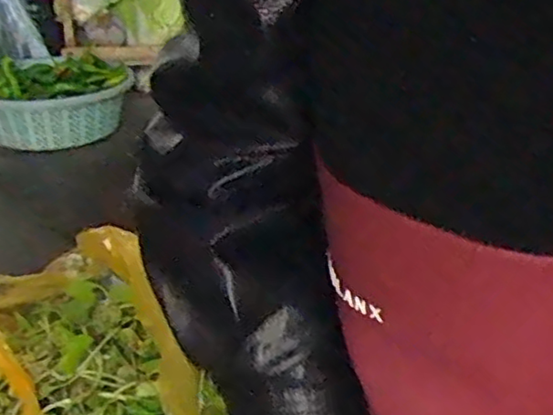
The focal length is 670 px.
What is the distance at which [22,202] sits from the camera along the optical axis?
117.1cm

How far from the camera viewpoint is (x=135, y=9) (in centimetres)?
159.1

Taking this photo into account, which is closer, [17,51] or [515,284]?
[515,284]

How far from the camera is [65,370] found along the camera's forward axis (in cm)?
53.7

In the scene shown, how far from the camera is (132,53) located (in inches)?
57.69

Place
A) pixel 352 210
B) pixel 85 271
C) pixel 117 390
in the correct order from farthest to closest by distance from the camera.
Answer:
1. pixel 85 271
2. pixel 117 390
3. pixel 352 210

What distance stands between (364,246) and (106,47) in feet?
4.164

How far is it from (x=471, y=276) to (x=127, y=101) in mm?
1133

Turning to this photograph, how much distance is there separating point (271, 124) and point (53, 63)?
119.6 cm

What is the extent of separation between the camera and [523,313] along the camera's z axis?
0.215 metres

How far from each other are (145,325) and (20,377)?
110 mm

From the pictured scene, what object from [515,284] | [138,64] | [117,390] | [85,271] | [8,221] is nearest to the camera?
[515,284]

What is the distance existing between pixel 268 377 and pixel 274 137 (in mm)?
110

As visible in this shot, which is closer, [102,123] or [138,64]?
[102,123]

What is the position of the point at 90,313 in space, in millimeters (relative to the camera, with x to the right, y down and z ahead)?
(-165, 94, 587)

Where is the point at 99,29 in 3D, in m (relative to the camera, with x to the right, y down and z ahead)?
(-0.383, -0.385, 1.452)

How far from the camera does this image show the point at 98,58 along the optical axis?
133.7cm

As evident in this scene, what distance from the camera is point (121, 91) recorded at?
1.261 meters

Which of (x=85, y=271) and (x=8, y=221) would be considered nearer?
(x=85, y=271)

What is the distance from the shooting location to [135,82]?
129.3 cm

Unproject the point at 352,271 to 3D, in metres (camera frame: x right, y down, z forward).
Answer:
(0.029, 0.025, 0.260)

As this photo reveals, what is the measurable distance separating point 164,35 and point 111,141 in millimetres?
454

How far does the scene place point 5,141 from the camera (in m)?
1.185
